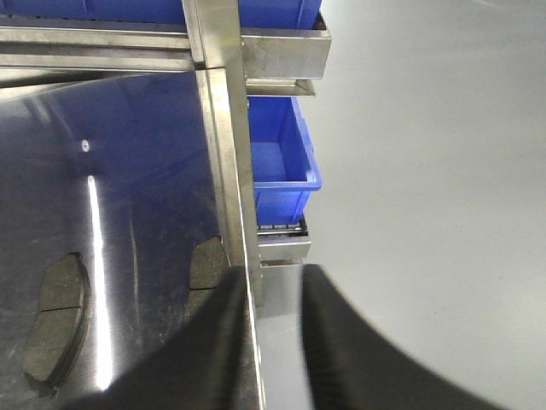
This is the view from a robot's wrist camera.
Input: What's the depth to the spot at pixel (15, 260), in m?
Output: 0.363 metres
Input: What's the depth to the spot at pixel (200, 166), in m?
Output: 0.434 metres
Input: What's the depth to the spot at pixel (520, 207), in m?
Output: 1.380 metres
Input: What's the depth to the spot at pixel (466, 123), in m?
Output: 1.636 metres
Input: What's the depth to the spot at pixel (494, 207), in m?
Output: 1.382 metres
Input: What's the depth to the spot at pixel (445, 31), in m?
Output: 2.033 metres
